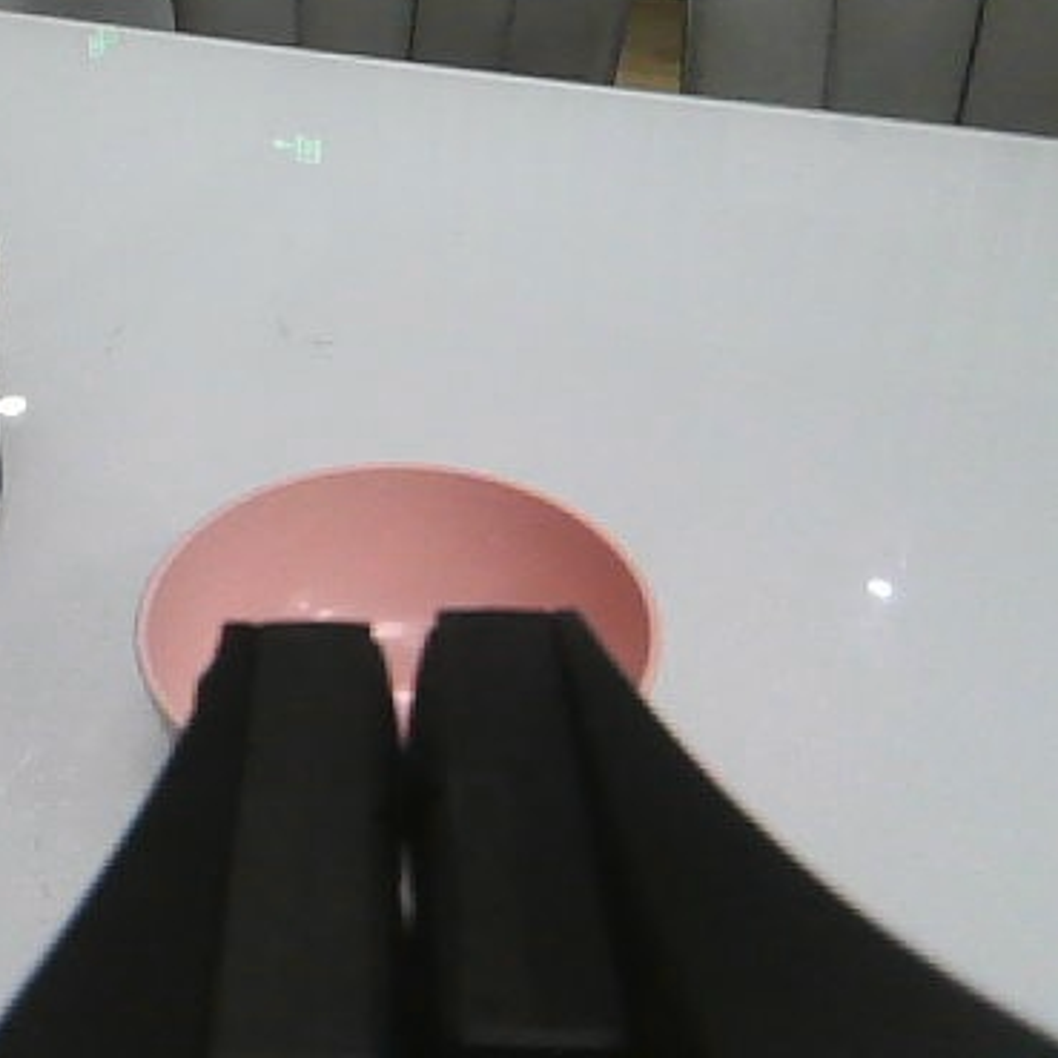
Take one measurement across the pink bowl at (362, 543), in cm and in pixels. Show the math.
True size ≈ 13.4 cm
Opposite edges: (146, 598), (644, 585)
Size in pixels = √((644 − 146)² + (598 − 585)²) = 498 px
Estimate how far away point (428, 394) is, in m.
0.581
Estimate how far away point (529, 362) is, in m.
0.606
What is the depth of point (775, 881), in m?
0.077
